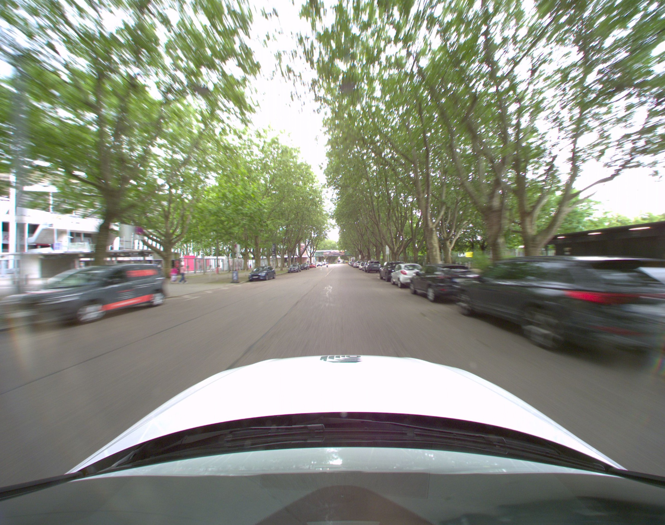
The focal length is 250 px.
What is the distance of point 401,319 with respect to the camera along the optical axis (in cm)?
655

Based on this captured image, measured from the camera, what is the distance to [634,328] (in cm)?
350

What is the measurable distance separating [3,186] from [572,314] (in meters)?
26.4

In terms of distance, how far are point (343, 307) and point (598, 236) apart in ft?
79.7

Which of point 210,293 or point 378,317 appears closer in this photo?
point 378,317

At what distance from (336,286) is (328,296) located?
467cm

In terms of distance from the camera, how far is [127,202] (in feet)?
39.2

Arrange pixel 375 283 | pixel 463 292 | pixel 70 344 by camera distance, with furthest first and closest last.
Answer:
pixel 375 283, pixel 463 292, pixel 70 344

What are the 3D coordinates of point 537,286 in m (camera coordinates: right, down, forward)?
(3.71, 0.47, 4.61)

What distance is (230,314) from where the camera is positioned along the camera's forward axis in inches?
307

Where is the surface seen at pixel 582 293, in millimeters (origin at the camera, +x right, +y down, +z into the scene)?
(3761, 496, 3823)

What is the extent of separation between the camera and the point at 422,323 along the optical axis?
20.4 ft

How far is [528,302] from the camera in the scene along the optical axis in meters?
4.71

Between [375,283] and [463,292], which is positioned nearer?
[463,292]

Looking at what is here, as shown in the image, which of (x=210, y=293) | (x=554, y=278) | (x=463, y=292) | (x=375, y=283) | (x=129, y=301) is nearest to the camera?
(x=554, y=278)

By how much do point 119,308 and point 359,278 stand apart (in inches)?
735

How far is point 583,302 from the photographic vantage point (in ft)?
12.3

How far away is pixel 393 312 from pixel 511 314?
10.4 ft

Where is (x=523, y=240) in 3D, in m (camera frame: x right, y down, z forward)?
(13.96, -1.54, 18.62)

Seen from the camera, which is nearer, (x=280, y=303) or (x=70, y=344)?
(x=70, y=344)

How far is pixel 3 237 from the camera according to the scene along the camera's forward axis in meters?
62.3

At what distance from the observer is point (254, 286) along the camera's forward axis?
18.1 m

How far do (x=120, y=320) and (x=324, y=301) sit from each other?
6.60 meters
